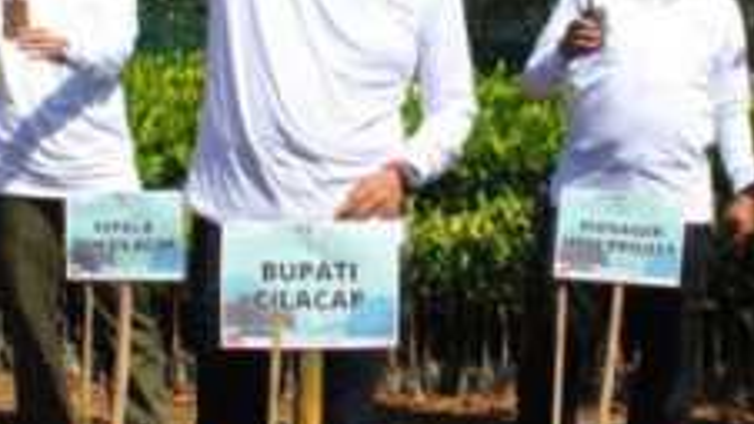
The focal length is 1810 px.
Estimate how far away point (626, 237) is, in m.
5.293
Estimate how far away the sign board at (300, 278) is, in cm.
368.9
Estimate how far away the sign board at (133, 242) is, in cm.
538.7
